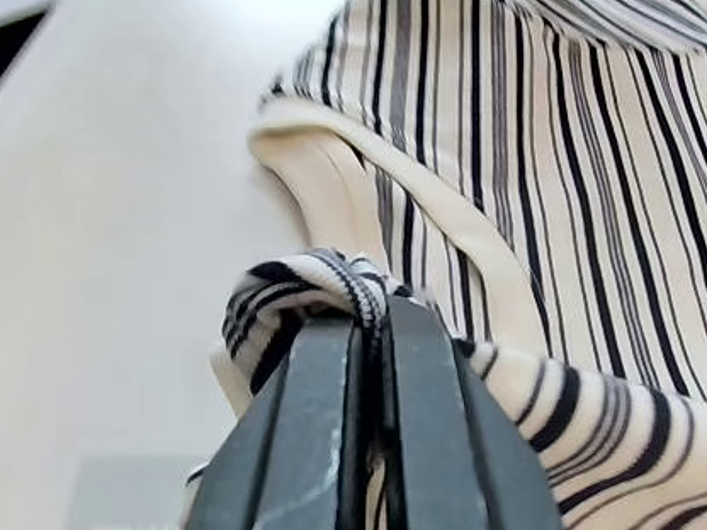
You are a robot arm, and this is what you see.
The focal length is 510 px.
<question>Depth order question: does the spot at <230, 323> come after the spot at <466, 381> going away from the camera? Write 1 for yes and 0 for no.</question>
<answer>1</answer>
<question>Can you measure the spot at <157, 452> to the spot at <279, 128>? Tell me briefly.</question>
<answer>Roughly 11.2 cm.</answer>
<question>How far into the scene is the spot at <157, 452>, counting from the camera? Tell me briefly.</question>
<answer>Depth: 13.8 cm.</answer>
